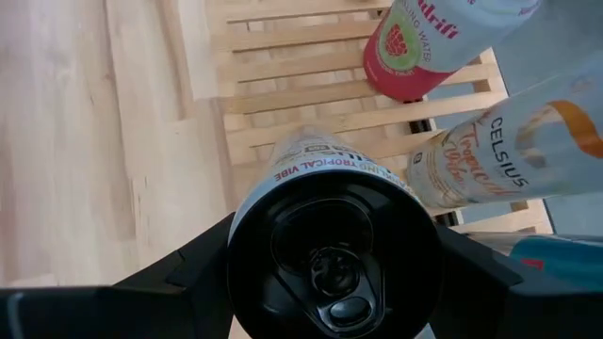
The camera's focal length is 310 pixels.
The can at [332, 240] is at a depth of 7.6 centimetres.
